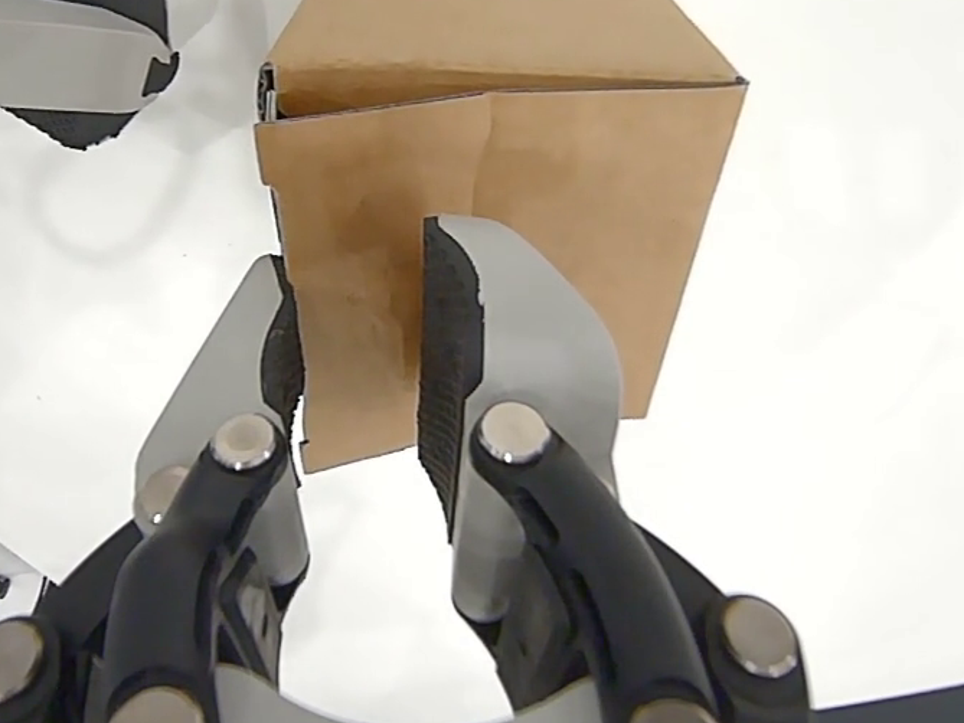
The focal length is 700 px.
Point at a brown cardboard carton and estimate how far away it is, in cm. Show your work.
Position in the image: (546, 97)
Endpoints: (278, 217), (725, 150)
Apparent size = sqrt((725 - 278)**2 + (217 - 150)**2) = 452 px
True size ~ 8.2 cm
Distance = focal length * true size / apparent size = 700 * 8.2 / 452 = 12.7 cm
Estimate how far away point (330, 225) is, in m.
0.122
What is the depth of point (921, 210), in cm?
21.7
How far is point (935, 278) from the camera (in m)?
0.232
